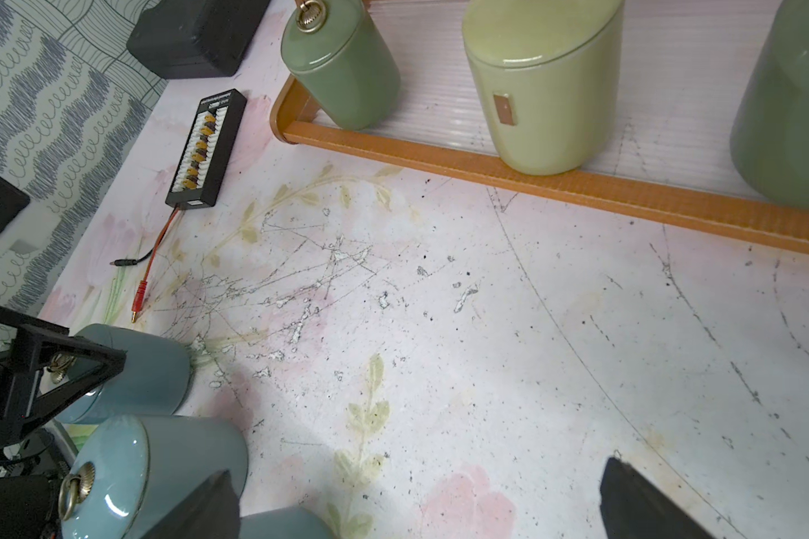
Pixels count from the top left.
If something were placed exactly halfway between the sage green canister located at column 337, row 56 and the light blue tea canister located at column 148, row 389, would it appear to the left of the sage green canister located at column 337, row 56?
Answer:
yes
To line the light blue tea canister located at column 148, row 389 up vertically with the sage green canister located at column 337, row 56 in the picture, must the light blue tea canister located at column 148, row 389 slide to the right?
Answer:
yes
